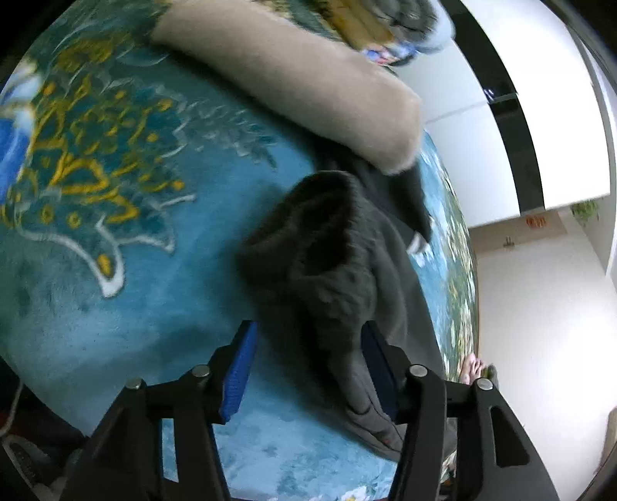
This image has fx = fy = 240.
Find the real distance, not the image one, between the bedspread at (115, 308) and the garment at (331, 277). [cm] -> 12.8 centimeters
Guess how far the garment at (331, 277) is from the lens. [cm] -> 13.1 centimeters
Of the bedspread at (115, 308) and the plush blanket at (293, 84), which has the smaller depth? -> The bedspread
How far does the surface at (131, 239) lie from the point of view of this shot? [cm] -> 11.5 centimeters
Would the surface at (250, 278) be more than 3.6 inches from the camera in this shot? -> Yes
